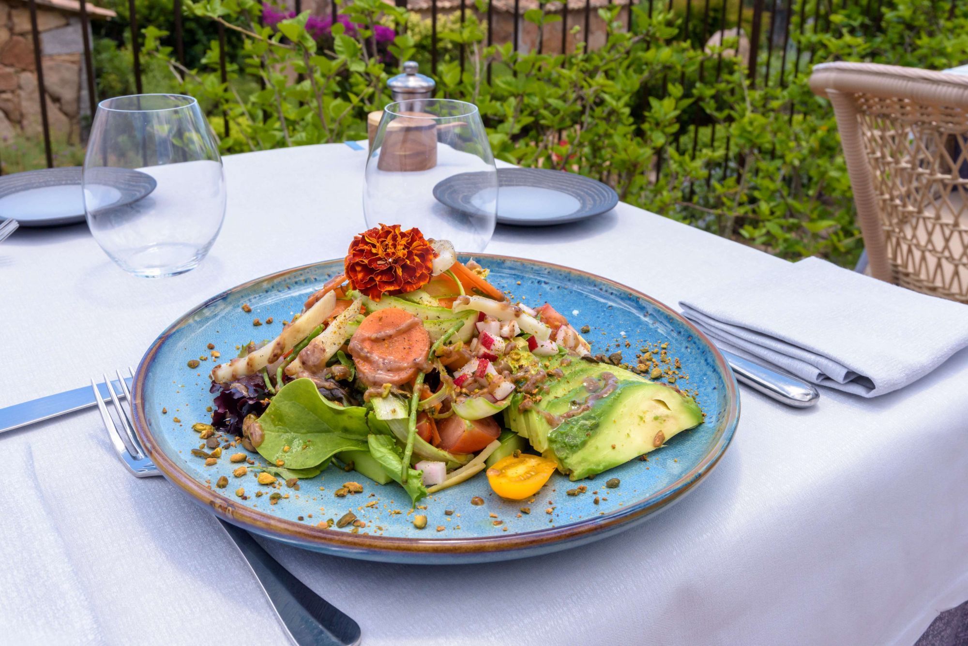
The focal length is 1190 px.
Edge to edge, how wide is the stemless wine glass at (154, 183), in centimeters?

approximately 8.8 centimeters

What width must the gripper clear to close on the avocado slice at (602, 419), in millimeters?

approximately 50 millimeters

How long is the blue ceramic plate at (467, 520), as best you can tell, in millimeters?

approximately 278 millimeters

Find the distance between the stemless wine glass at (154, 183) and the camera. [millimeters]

approximately 735 millimeters

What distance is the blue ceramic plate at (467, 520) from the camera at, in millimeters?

approximately 520 millimeters

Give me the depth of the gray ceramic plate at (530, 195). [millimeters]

approximately 981 millimeters

